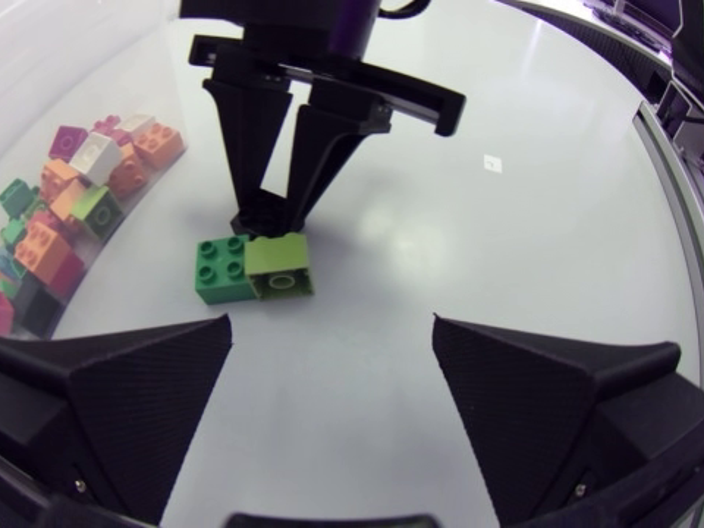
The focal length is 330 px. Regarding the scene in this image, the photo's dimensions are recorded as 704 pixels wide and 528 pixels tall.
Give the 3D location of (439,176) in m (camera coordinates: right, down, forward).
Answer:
(0.064, -0.062, 0.230)

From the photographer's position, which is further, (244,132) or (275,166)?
(275,166)

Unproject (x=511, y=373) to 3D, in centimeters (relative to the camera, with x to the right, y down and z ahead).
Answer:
(3.4, 2.4, 6.2)

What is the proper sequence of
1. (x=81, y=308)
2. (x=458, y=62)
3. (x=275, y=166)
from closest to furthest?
(x=81, y=308)
(x=275, y=166)
(x=458, y=62)

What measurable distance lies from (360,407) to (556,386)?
0.385ft

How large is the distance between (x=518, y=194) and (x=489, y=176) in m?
0.026

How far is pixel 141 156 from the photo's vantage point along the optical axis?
19.7 cm

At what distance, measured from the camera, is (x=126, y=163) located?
18.6 centimetres

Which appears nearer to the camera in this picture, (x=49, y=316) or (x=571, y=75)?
(x=49, y=316)

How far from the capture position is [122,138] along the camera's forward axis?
0.560ft

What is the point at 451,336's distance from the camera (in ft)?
0.312

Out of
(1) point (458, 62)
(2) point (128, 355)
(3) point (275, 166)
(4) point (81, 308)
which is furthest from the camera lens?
(1) point (458, 62)

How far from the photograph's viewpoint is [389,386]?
156mm

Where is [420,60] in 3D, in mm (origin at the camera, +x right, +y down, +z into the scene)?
(85, -238, 335)

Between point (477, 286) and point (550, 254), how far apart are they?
6.5 centimetres

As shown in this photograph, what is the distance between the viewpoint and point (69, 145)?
130mm

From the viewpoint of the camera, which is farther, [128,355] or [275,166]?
[275,166]

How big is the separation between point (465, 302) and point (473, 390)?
0.106 meters

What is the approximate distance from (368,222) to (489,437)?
0.517ft

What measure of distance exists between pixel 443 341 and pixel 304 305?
0.095m

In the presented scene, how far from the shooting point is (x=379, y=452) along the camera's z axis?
13.9cm

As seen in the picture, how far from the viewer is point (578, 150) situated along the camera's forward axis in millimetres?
259

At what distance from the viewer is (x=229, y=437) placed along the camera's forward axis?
14.0cm
